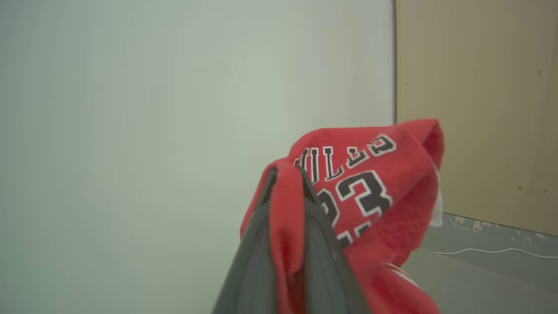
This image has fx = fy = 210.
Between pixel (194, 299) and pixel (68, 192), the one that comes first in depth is pixel (68, 192).
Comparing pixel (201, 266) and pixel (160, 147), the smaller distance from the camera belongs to pixel (160, 147).
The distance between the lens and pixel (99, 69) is 326 mm.
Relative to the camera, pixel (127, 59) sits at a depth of 348 mm.
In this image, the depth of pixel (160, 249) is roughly 415 mm.
